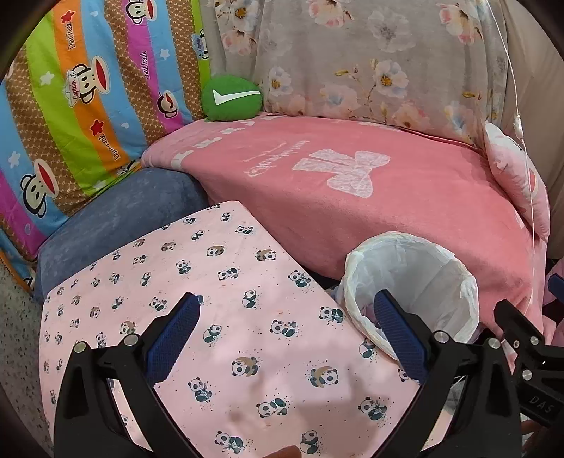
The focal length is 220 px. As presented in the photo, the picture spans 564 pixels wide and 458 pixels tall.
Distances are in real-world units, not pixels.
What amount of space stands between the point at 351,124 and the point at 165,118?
89.6cm

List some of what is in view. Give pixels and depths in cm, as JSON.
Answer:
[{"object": "blue cushion", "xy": [116, 218], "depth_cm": 54.3}, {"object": "panda-print table", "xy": [229, 282], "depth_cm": 34.2}]

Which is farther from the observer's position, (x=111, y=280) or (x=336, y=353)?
(x=111, y=280)

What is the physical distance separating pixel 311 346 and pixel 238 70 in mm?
1348

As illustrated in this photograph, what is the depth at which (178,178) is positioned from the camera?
703 mm

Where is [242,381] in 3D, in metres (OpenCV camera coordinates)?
(-0.056, 0.188, 0.221)

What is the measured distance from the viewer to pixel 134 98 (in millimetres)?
647

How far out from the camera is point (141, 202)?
608 mm

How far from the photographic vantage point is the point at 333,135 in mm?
747

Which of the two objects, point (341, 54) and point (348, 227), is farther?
point (341, 54)

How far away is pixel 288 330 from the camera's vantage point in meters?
0.275

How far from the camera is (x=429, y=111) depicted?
66.6 cm

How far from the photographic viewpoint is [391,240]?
37.7 centimetres

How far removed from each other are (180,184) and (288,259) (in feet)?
1.785

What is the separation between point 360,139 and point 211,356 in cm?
76.1

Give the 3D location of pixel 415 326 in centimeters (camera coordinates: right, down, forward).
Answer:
(5.4, 4.0, 7.4)

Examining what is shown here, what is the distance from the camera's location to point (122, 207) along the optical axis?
59.8 centimetres

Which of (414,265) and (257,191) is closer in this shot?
(414,265)
